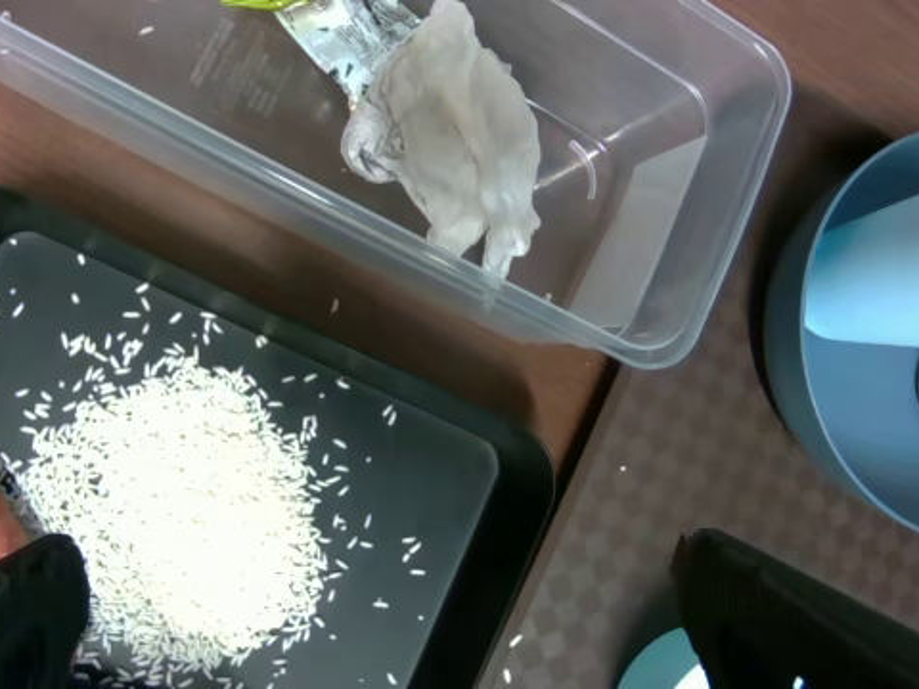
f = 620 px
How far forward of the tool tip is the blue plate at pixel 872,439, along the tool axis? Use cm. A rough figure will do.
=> Roughly 21 centimetres
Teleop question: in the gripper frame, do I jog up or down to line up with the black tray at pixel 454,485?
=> Down
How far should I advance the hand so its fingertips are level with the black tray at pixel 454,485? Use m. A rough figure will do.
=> Roughly 0.17 metres
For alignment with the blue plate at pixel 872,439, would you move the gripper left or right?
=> Right
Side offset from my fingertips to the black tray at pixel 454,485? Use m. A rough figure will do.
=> 0.04 metres to the right
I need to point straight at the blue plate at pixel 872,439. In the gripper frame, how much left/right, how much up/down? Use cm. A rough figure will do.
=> 27 centimetres to the right, then 12 centimetres down
